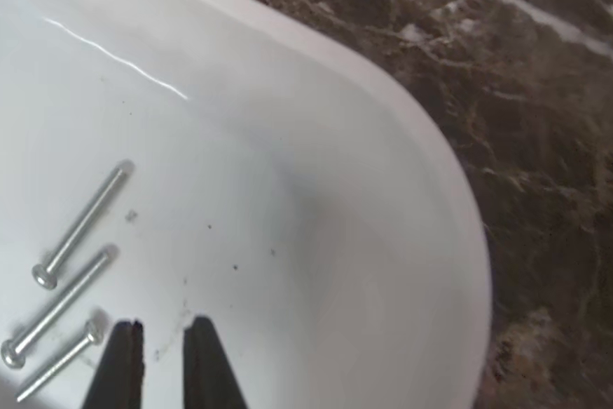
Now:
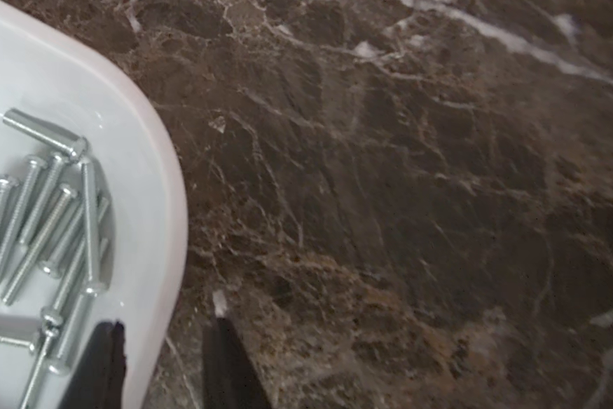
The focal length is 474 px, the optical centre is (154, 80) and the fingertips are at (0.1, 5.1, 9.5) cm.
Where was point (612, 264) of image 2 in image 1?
out of view
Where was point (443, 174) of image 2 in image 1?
[491, 169]
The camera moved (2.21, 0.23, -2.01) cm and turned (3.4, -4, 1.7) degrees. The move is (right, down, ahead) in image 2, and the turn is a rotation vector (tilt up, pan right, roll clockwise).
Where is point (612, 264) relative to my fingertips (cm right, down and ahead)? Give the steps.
In image 1: out of view, so can't triangulate
Estimated depth ≈ 15.6 cm
Right of the camera ≈ 15.2 cm
Down from the camera ≈ 5.7 cm
Offset = (right, down, depth) − fingertips = (15.2, 5.7, 15.6) − (0.1, 5.1, 9.5) = (15.1, 0.6, 6.1) cm
Between the fingers? no
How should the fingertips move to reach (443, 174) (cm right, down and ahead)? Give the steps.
In image 1: (491, 169)
Lens distortion: small
Without the rotation = (491, 169) rotated by (-3.4, 4, -1.7) degrees = (552, 193)
Parallax in x = 552 − 443 = 109 px
Pixels from centre = 552 − 154 = 398 px
Depth = (focal length × move right − pixels from centre × move ahead) ÷ parallax = (474 × 2.21 − 398 × (-2.01)) ÷ 109 = (1047.54 − (-799.98)) ÷ 109 = 1847.52 ÷ 109 = 16.9 cm
Right of the camera ≈ 10.3 cm
Down from the camera ≈ 3.1 cm
Offset = (right, down, depth) − fingertips = (10.3, 3.1, 16.9) − (0.1, 5.1, 9.5) = (10.2, -2.0, 7.4) cm
Between the fingers? no
